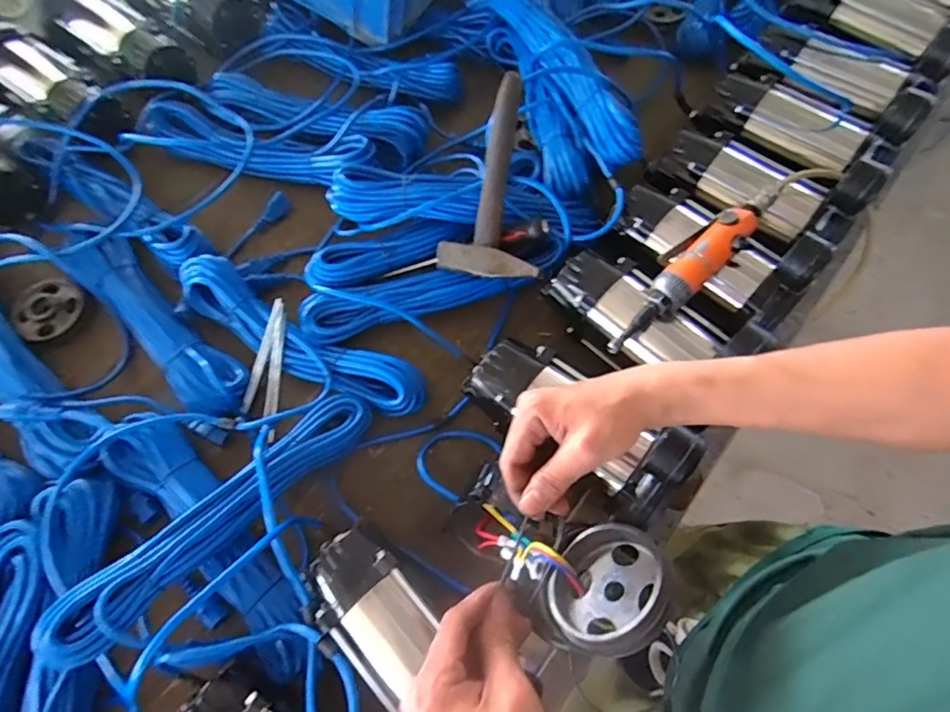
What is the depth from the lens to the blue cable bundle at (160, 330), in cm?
67.4
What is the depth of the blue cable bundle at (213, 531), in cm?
54.2
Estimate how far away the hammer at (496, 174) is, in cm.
63.1
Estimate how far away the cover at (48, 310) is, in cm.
69.7
